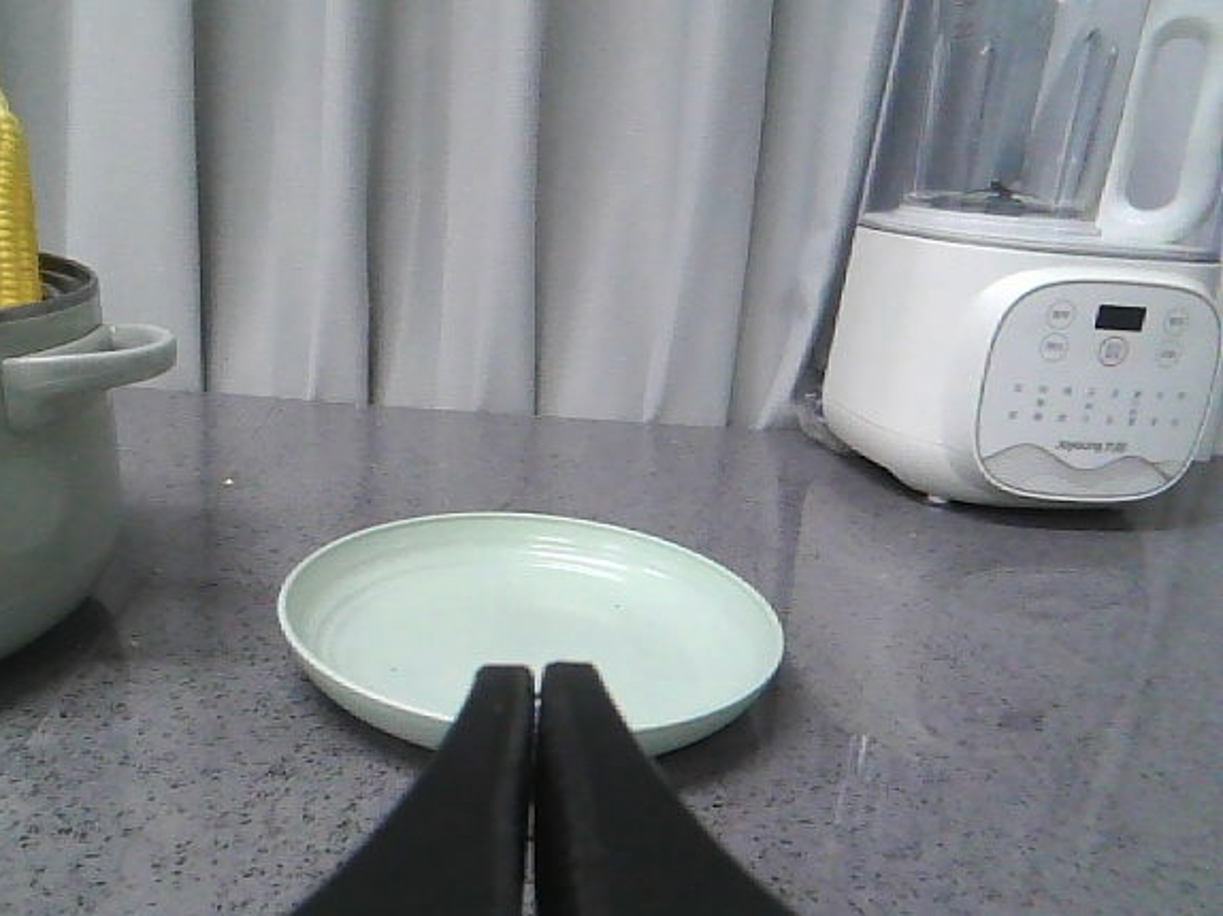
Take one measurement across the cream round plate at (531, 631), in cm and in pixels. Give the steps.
True span ≈ 19.1 cm
Edges: (281, 624), (784, 639)
Span in pixels = √((784 − 281)² + (639 − 624)²) = 503 px
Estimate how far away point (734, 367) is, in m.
0.827
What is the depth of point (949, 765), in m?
0.386
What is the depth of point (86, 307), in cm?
38.6
